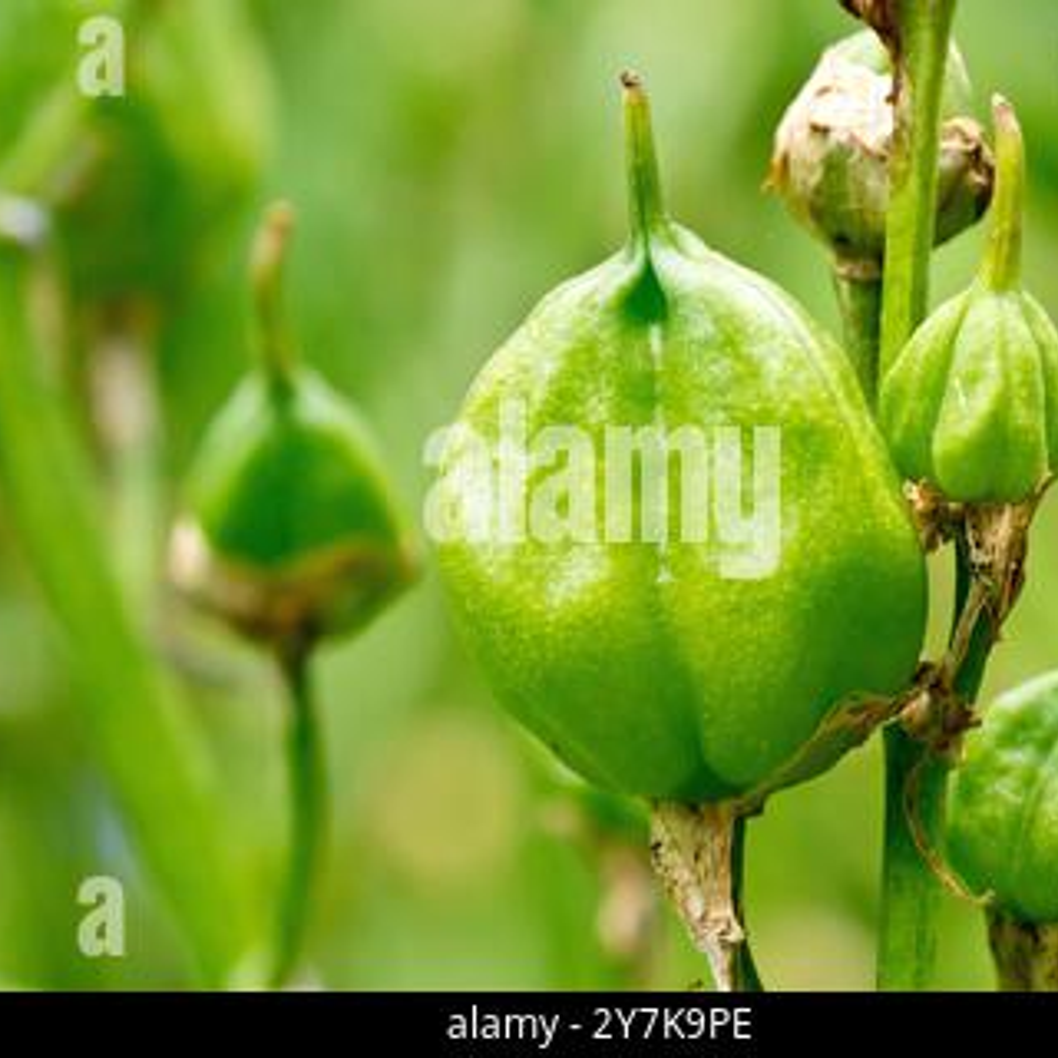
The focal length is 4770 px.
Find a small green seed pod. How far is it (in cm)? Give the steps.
Pixel: (672, 567)
Opposite edges: (626, 77), (719, 798)
Span in pixels = √((719 - 626)² + (798 - 77)²) = 727 px
Actual span ≈ 1.5 cm
Depth = focal length × actual span / span in pixels = 4770 × 1.5 / 727 = 9.8 cm
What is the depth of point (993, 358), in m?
0.097
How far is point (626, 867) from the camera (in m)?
0.135
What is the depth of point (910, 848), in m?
0.100
